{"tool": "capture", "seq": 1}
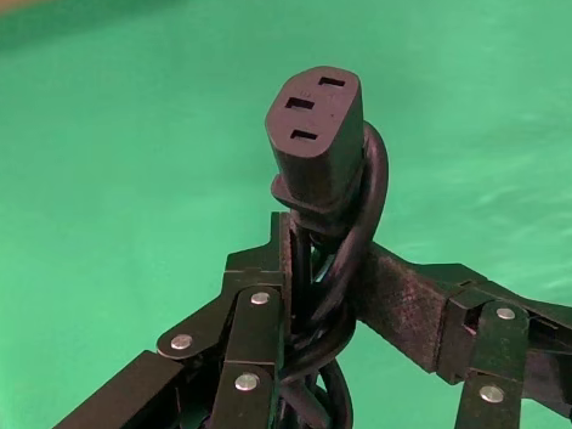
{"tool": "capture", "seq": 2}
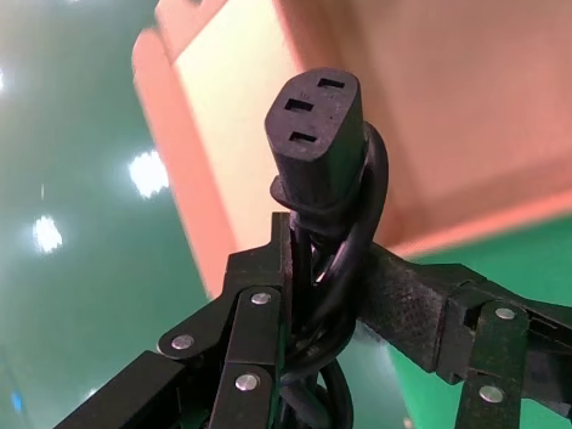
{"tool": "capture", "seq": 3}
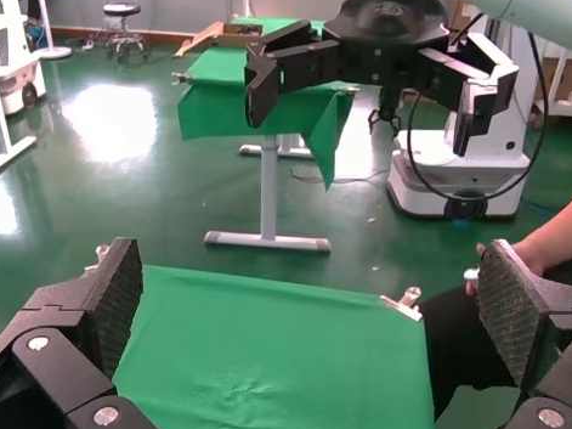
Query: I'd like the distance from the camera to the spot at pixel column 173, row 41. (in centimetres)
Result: 511.3
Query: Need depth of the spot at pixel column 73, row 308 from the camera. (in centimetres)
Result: 11.9
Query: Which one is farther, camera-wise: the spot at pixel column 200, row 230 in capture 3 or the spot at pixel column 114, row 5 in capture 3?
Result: spot at pixel column 114, row 5 in capture 3
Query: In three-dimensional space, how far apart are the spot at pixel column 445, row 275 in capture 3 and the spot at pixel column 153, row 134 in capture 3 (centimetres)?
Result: 193.0
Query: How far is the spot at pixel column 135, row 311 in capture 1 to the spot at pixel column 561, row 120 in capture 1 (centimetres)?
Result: 26.9
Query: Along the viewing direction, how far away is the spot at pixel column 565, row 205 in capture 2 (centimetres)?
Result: 33.2
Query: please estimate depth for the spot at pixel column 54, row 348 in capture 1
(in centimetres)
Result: 35.3
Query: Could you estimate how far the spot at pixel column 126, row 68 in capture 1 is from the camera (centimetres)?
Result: 30.7
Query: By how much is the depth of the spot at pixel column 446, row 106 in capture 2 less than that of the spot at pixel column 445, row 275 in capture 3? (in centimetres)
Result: 173.7
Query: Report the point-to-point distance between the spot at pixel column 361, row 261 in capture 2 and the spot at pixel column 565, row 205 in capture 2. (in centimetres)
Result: 24.2
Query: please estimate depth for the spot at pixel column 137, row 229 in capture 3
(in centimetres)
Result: 227.5
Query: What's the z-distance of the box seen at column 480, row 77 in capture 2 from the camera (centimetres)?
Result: 36.9
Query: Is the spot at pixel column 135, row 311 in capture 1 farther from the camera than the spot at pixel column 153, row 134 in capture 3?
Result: No.
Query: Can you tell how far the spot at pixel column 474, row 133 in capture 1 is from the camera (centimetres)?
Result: 27.9
